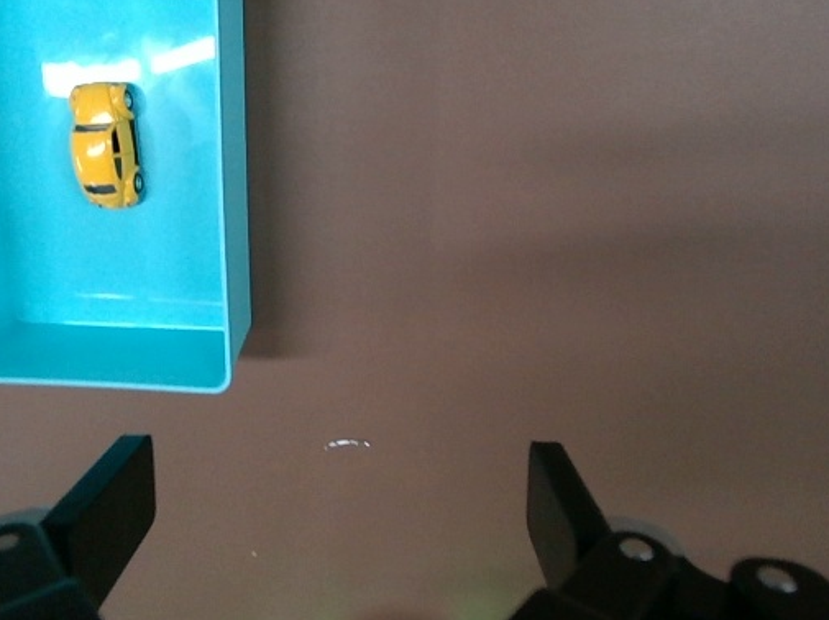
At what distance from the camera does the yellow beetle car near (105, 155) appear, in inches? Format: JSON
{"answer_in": 20.2}
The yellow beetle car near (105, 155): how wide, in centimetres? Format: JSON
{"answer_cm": 5.2}
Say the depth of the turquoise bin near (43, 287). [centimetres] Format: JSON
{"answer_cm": 58.1}
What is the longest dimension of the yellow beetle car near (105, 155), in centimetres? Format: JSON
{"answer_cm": 10.0}
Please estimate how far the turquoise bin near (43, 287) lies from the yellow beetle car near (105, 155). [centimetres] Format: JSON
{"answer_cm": 15.8}
